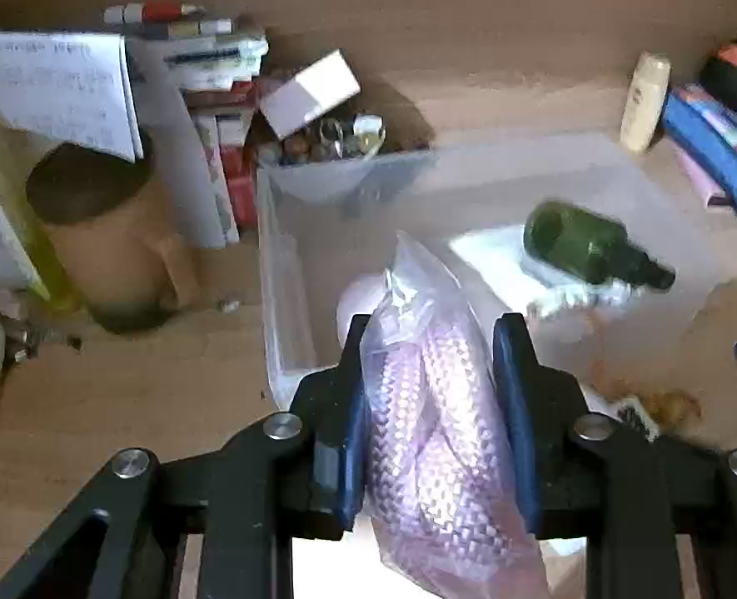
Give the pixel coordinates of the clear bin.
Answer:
(291, 294)

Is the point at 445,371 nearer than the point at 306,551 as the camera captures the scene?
Yes

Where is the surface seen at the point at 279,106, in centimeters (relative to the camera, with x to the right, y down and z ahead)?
(-6.7, -13.7, 34.9)

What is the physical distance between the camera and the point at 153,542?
0.066m

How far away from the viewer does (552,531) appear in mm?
70

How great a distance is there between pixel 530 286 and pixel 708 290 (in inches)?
4.25

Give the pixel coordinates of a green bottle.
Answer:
(595, 252)

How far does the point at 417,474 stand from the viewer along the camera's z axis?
3.47 inches

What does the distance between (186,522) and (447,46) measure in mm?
424

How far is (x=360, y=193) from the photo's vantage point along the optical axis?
343 mm

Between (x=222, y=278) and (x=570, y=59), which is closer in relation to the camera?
(x=222, y=278)

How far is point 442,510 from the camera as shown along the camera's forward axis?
0.084 m

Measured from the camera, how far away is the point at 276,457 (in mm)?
78

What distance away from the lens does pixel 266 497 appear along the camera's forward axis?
69 millimetres

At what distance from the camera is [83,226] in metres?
0.251

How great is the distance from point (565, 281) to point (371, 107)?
0.813ft

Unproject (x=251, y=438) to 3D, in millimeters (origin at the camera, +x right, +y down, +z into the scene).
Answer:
(-20, 24, 82)

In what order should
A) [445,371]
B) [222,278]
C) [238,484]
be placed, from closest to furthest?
[238,484], [445,371], [222,278]

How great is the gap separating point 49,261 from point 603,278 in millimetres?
358
